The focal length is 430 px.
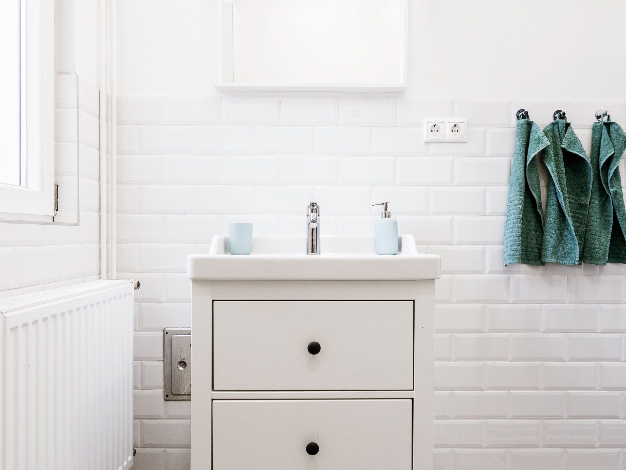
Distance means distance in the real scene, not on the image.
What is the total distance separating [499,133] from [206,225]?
3.36 feet

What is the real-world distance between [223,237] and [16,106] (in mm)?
638

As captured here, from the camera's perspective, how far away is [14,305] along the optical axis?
820 mm

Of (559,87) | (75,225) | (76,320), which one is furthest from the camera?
(559,87)

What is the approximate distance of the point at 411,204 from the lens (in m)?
1.44

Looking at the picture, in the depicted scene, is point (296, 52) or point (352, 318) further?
point (296, 52)

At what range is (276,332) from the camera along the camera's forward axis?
1029mm

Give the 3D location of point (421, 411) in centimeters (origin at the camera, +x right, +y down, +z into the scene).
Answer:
(26, 42, 103)

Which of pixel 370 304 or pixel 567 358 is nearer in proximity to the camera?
pixel 370 304

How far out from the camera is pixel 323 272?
1.02 metres

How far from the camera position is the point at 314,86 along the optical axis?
1.40 m

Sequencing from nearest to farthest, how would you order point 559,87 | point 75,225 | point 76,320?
point 76,320, point 75,225, point 559,87

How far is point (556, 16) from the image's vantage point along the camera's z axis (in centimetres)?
145

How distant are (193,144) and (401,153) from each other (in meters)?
0.69

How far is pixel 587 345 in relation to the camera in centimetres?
145

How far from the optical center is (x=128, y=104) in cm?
142

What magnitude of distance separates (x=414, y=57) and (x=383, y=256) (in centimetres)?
76

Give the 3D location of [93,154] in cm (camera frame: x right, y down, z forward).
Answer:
(-68, -25, 133)

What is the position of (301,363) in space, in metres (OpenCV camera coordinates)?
(-0.03, 0.31, 1.03)

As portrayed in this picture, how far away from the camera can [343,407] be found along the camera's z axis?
1.03 m

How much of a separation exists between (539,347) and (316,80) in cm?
116

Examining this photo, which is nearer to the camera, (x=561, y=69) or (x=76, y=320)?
(x=76, y=320)

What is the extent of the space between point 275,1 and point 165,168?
661mm
